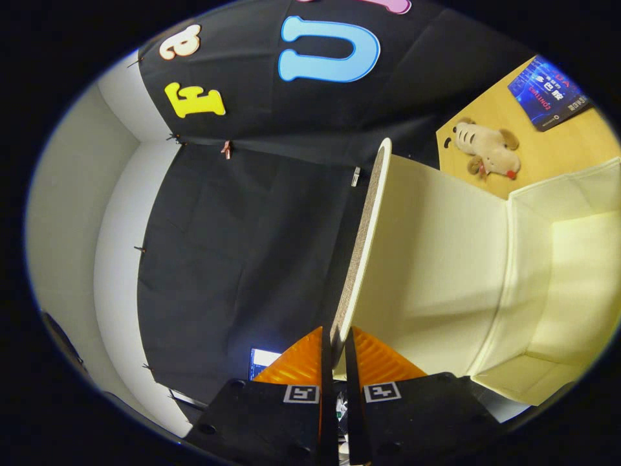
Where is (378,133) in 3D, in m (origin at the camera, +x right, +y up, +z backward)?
(0.288, 0.522, -0.823)

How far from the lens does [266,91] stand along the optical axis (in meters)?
0.676

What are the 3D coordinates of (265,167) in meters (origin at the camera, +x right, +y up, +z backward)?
(-0.248, 0.403, -1.079)

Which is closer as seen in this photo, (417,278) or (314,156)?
(417,278)

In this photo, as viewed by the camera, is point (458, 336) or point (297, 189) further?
point (297, 189)

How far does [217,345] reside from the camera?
867 millimetres

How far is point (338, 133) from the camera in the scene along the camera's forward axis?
0.908 meters

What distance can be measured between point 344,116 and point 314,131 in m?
0.195

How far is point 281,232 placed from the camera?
0.990m

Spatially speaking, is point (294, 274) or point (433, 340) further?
point (294, 274)

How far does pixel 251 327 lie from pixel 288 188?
0.804 m

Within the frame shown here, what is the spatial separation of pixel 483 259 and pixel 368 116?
2.678 ft

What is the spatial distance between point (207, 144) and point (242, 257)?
87.7 cm

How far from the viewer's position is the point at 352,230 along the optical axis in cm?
99.0

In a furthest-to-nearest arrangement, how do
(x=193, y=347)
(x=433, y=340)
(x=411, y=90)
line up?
(x=193, y=347) → (x=411, y=90) → (x=433, y=340)

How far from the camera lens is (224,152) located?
1.121 meters

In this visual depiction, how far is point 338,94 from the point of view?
64.1cm

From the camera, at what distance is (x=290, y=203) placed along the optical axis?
1.027m

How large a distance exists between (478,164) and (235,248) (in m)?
1.025

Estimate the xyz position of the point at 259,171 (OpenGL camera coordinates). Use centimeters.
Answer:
(-27.7, 37.3, -107.5)

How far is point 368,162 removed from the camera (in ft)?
3.212

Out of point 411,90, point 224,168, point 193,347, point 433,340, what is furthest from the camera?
point 224,168

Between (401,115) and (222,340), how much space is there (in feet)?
4.652
